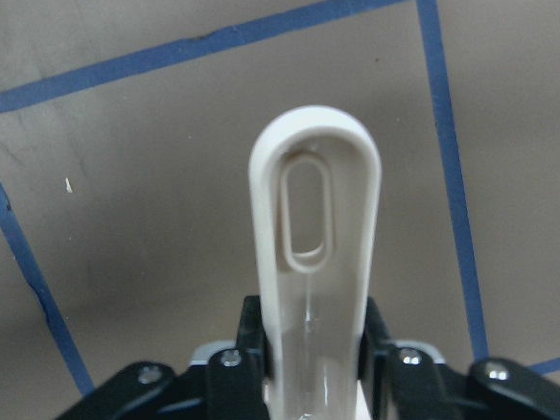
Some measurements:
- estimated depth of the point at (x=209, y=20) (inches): 8.5
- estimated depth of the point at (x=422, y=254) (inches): 10.0
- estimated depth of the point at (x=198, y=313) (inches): 10.2
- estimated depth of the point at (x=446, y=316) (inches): 10.5
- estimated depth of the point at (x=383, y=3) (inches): 8.5
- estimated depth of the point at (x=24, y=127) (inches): 8.8
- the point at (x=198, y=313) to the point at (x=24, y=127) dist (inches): 5.3
